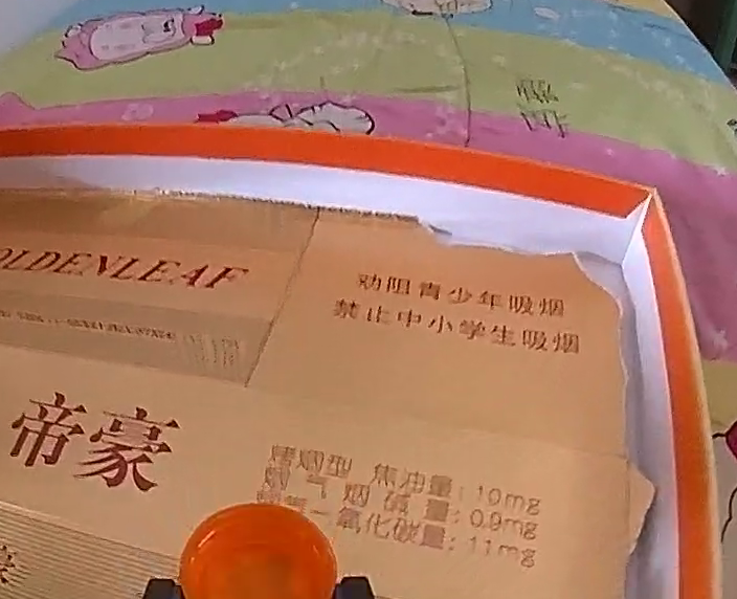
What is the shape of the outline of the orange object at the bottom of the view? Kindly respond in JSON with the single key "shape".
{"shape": "round"}

how much behind the point at 263,272 is the point at 373,46
Give it in millimetres. No need to be exact. Format: JSON
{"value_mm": 144}

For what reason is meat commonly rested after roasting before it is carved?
Resting allows the juices to redistribute through the meat, so that less liquid is lost when it is carved.

Is it the case that the point at 629,507 is closer to the camera than the point at 281,283? Format: JSON
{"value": true}

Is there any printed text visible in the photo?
Yes, there is.

Tell me how far into the scene the point at 689,6 sits, measured from the camera. Give it in millimetres. No need to be exact. Format: JSON
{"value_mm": 1933}

What's the z-distance of the orange cap at 257,574 from the camera? Give it in millimetres. No need to be exact. Format: JSON
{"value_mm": 113}

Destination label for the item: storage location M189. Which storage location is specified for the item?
The specified storage location is M189.

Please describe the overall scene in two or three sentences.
A shallow box with an orange rim and white inner walls rests on a colourful striped fabric printed with cartoon figures. The box is lined with gold-coloured cardboard bearing Chinese and English text, and the cardboard has a torn edge. A round orange object is at the bottom of the view, between two dark gripper tips.

